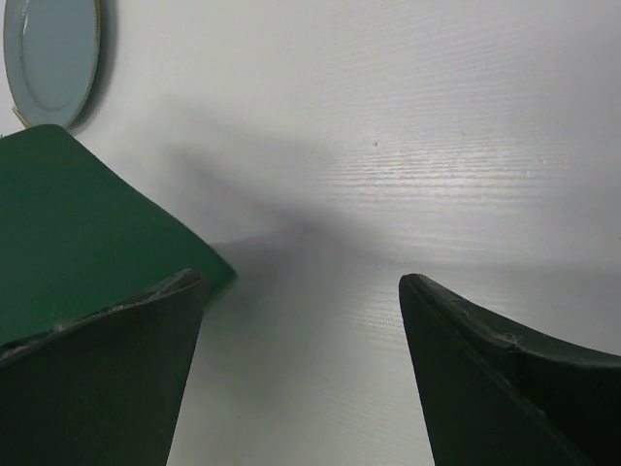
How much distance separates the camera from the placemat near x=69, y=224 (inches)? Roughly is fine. 9 inches from the camera.
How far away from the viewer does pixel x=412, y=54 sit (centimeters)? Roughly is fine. The camera is 24 centimeters from pixel x=412, y=54.
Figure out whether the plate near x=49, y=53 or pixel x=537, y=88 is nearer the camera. Pixel x=537, y=88 is nearer the lens.
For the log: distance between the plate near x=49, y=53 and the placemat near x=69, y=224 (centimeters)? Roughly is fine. Around 37 centimeters.
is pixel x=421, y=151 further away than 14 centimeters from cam Yes.
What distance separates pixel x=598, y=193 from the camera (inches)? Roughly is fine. That's 8 inches.
